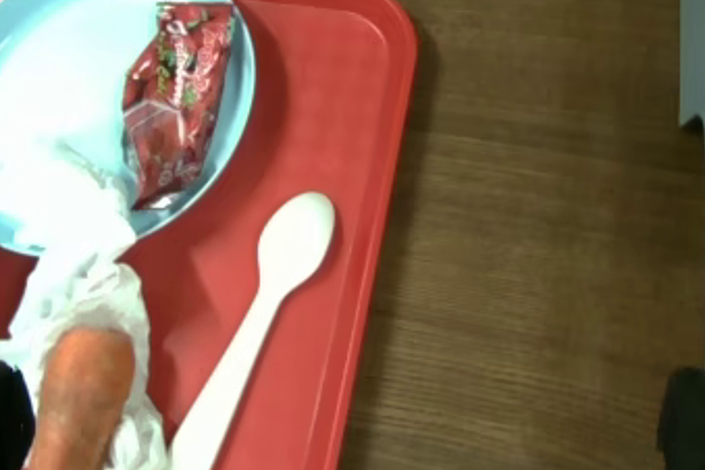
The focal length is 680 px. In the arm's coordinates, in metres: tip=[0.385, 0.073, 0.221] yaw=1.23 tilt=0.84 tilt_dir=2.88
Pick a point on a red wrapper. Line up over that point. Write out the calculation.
Red wrapper: pixel (177, 71)
Spot straight below the gripper: (383, 428)
Gap right in the image ≈ -0.107 m
Gap up in the image ≈ 0.176 m
Image right, in the arm's axes = (cos(yaw), sin(yaw)) = (cos(1.23), sin(1.23)) = (0.334, 0.942)
Image up, in the arm's axes = (-sin(yaw), cos(yaw)) = (-0.942, 0.334)
Move = gap right × image right + gap up × image up = -0.107 × (0.334, 0.942) + 0.176 × (-0.942, 0.334) = (-0.202, -0.042) m
Goal = tip + move = (0.385, 0.073) + (-0.202, -0.042) = (0.183, 0.031) m
Distance to move = √((-0.202)² + (-0.042)²) = 0.206 m
Lined up before the move (within 0.02 m)? 0.206 ≥ 0.02, so no
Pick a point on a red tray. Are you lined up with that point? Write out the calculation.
Red tray: pixel (331, 28)
Spot straight below the gripper: (383, 428)
Gap right in the image ≈ -0.026 m
Gap up in the image ≈ 0.210 m
Image right, in the arm's axes = (cos(yaw), sin(yaw)) = (cos(1.23), sin(1.23)) = (0.334, 0.942)
Image up, in the arm's axes = (-sin(yaw), cos(yaw)) = (-0.942, 0.334)
Move = gap right × image right + gap up × image up = -0.026 × (0.334, 0.942) + 0.210 × (-0.942, 0.334) = (-0.207, 0.046) m
Goal = tip + move = (0.385, 0.073) + (-0.207, 0.046) = (0.178, 0.119) m
Distance to move = √((-0.207)² + 0.046²) = 0.212 m
Lined up (within 0.02 m)? 0.212 ≥ 0.02, so no
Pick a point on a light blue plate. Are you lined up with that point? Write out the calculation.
Light blue plate: pixel (44, 57)
Spot straight below the gripper: (383, 428)
Gap right in the image ≈ -0.197 m
Gap up in the image ≈ 0.202 m
Image right, in the arm's axes = (cos(yaw), sin(yaw)) = (cos(1.23), sin(1.23)) = (0.334, 0.942)
Image up, in the arm's axes = (-sin(yaw), cos(yaw)) = (-0.942, 0.334)
Move = gap right × image right + gap up × image up = -0.197 × (0.334, 0.942) + 0.202 × (-0.942, 0.334) = (-0.256, -0.118) m
Goal = tip + move = (0.385, 0.073) + (-0.256, -0.118) = (0.129, -0.045) m
Distance to move = √((-0.256)² + (-0.118)²) = 0.282 m
Lined up (within 0.02 m)? 0.282 ≥ 0.02, so no
